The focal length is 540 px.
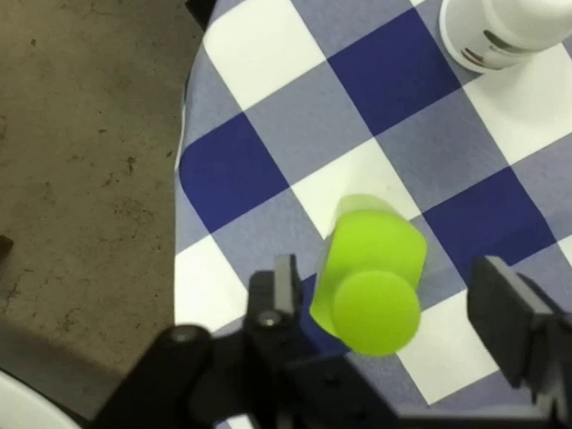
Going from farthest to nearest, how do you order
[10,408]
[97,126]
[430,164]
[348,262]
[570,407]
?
[97,126], [10,408], [430,164], [348,262], [570,407]

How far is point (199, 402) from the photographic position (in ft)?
0.345

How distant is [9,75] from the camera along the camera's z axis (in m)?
1.036

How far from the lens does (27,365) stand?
1110 millimetres

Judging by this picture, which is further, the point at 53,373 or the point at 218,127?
the point at 53,373

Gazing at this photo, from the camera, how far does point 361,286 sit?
123 millimetres

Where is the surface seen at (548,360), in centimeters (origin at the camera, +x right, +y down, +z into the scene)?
(5.4, 3.0, 11.0)

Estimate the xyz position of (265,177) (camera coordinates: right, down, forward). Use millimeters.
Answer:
(-9, -17, 248)

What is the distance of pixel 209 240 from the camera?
0.253 metres

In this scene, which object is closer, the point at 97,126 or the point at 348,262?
the point at 348,262

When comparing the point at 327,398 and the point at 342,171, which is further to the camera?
the point at 342,171

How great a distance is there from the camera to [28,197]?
1062mm

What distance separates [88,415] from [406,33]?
3.635 feet

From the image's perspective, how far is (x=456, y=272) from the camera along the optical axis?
24.3 cm

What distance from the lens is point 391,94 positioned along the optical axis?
0.239 metres

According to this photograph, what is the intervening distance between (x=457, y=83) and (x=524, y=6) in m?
0.068

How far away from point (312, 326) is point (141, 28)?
88.4cm

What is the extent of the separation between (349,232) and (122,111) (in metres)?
0.944

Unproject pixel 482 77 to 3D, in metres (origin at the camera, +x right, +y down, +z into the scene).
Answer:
(0.085, -0.059, 0.235)

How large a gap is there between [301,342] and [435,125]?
0.502 ft

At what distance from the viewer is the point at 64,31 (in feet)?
3.322

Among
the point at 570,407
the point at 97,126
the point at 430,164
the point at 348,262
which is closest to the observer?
the point at 570,407

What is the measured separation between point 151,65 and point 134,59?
34 mm
